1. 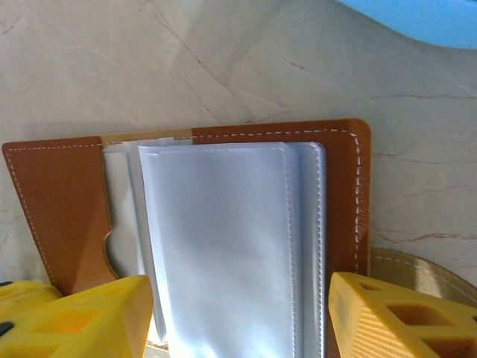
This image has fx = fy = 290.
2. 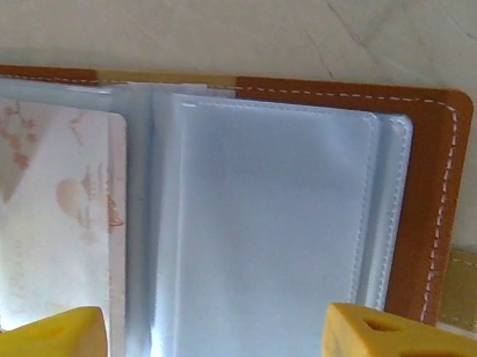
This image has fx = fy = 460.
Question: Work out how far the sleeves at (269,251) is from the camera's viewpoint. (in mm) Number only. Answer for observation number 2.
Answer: 125

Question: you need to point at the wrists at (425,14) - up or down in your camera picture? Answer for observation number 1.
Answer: up

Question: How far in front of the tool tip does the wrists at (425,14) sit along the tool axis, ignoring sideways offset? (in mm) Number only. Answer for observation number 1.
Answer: 13

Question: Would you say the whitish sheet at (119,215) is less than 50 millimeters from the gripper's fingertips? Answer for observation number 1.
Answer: No.

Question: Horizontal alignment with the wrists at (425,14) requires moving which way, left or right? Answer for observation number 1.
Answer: right

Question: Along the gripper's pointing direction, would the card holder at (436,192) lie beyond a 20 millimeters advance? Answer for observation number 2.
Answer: Yes.

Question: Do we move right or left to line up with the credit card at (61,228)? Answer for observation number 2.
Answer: left

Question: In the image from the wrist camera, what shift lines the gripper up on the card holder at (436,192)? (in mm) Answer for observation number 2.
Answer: 57 to the right, then 14 up

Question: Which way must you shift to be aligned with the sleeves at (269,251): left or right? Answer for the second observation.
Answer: right

